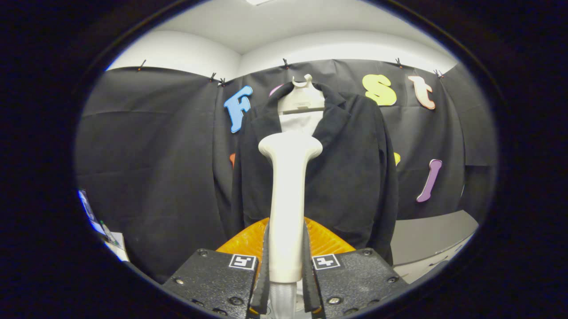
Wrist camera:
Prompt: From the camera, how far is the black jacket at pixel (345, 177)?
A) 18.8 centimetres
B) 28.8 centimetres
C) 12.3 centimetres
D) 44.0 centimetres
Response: B)

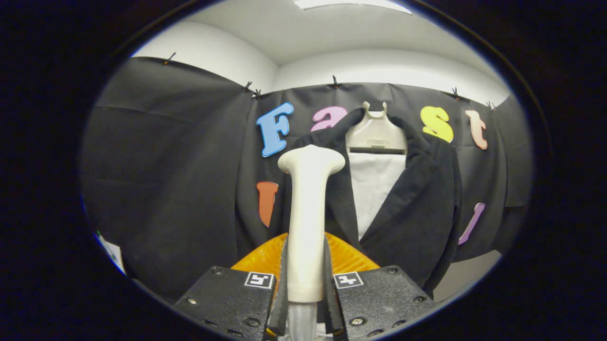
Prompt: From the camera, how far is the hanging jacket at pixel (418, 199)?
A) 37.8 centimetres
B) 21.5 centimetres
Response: B)

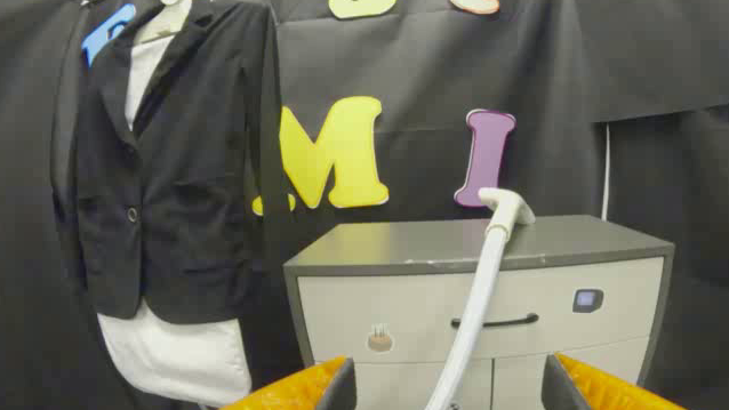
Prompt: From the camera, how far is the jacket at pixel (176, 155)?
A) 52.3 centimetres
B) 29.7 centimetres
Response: A)

